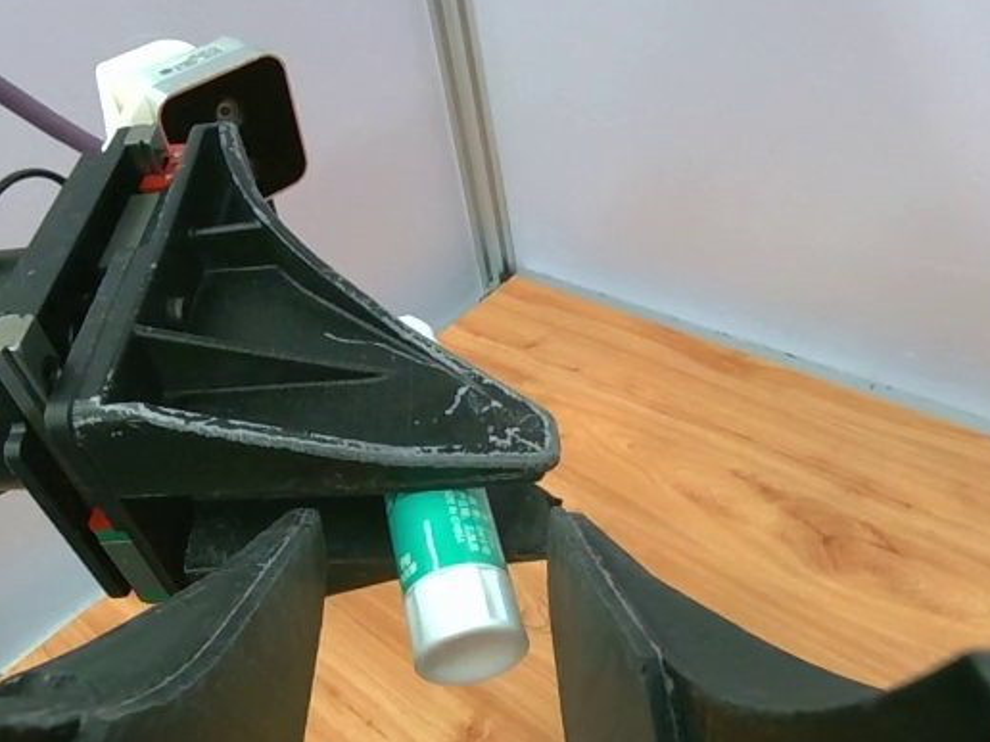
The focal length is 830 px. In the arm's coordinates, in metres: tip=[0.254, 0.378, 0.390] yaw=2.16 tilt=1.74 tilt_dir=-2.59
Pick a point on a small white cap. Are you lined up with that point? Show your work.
Small white cap: at (469, 637)
Going straight down, the gripper lands at: (402, 535)
Error right in the picture ≈ 0.011 m
Error up in the picture ≈ -0.020 m
Picture right, in the arm's axes = (cos(yaw), sin(yaw)) = (cos(2.16), sin(2.16)) = (-0.556, 0.831)
Picture up, in the arm's axes = (-sin(yaw), cos(yaw)) = (-0.831, -0.556)
Move = error right × picture right + error up × picture up = 0.011 × (-0.556, 0.831) + (-0.020) × (-0.831, -0.556) = (0.011, 0.020) m
Goal = tip + move = (0.254, 0.378) + (0.011, 0.020) = (0.265, 0.398) m
Distance to move = √(0.011² + 0.020²) = 0.023 m
Lined up (within 0.02 m)? 0.023 ≥ 0.02, so no
